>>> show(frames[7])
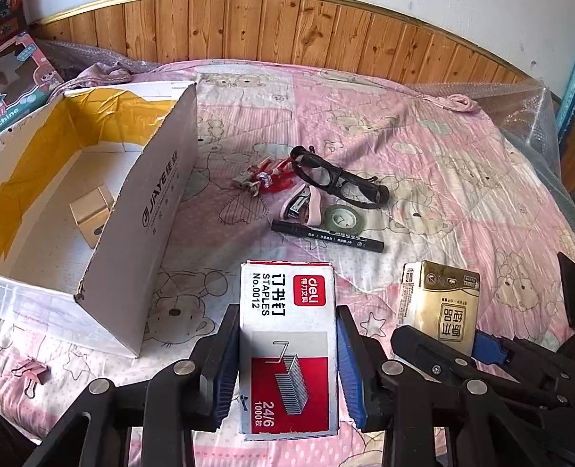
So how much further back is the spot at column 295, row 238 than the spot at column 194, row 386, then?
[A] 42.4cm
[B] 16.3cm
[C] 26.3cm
C
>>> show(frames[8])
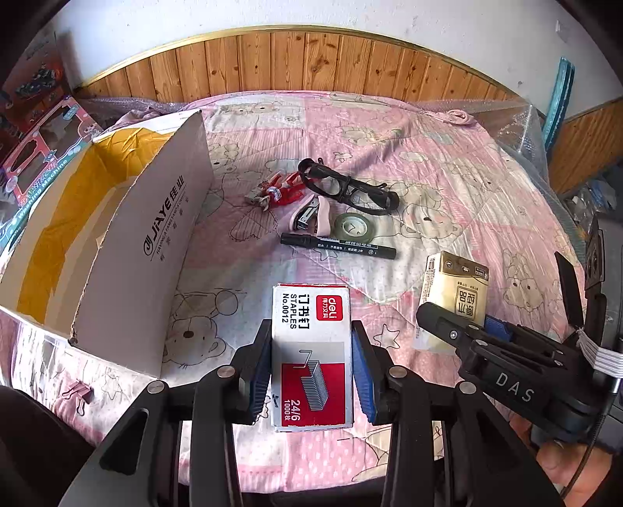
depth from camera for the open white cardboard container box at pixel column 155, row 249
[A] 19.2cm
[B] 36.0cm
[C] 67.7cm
A
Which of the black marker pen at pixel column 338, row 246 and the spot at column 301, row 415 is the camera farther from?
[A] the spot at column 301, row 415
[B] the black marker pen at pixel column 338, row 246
B
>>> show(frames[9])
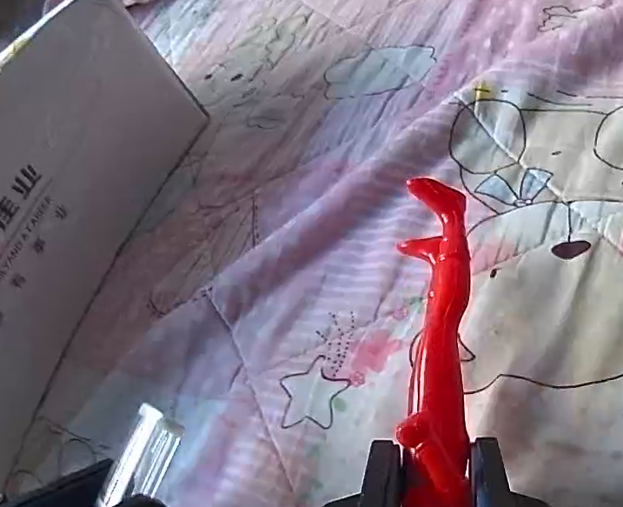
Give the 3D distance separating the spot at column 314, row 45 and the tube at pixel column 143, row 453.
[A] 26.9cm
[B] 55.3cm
A
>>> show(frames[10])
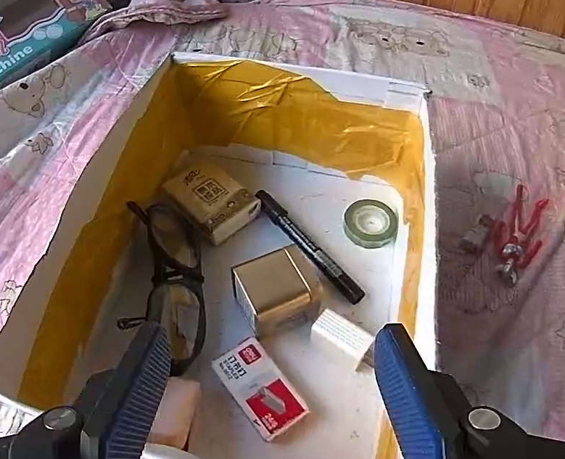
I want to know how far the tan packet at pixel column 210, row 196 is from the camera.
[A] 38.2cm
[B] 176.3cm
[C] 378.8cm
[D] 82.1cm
A
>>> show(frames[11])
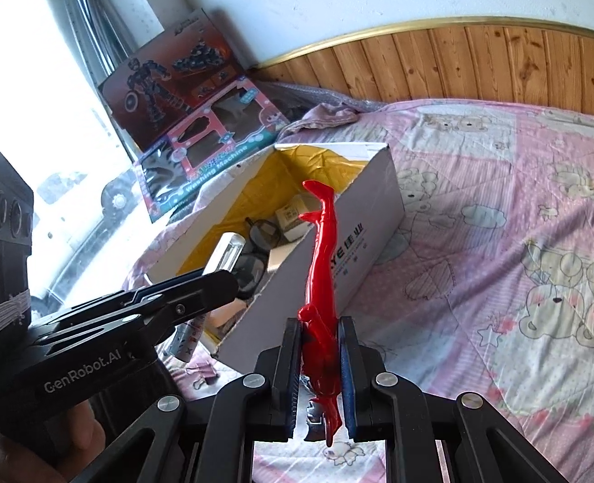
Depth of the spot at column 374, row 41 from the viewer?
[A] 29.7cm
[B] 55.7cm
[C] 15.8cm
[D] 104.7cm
B
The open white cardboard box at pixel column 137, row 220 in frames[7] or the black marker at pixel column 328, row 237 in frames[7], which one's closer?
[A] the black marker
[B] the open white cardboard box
B
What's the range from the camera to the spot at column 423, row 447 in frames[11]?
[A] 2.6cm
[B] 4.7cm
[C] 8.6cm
B
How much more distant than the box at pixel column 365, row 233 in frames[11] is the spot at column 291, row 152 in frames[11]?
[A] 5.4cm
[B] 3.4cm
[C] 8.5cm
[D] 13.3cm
D
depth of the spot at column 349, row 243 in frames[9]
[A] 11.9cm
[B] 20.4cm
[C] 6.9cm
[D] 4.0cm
B
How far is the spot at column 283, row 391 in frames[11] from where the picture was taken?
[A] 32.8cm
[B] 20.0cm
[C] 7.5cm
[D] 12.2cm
C
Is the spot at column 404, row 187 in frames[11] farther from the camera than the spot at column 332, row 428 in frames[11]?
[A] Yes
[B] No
A
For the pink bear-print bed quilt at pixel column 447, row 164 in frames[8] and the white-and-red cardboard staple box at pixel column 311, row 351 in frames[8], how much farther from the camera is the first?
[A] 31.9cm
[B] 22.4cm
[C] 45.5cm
A
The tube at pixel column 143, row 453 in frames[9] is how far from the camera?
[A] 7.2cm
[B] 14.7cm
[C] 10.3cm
B
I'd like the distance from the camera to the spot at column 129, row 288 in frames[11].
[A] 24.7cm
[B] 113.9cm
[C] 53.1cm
C
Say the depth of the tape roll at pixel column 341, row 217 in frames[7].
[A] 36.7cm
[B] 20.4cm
A
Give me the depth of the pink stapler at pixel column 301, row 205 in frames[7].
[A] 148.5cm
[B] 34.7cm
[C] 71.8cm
B
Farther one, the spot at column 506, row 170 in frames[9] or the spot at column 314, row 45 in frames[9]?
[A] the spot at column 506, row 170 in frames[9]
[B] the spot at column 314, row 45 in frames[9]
B
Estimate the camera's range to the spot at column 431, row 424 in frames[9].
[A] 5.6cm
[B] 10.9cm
B
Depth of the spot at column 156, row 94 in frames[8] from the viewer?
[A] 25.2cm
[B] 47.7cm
B
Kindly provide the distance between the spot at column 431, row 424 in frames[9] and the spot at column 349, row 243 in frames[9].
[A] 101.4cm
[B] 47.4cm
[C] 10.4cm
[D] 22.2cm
C
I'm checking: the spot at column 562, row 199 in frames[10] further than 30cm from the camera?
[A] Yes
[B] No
A
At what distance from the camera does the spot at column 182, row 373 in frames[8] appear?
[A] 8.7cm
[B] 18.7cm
B
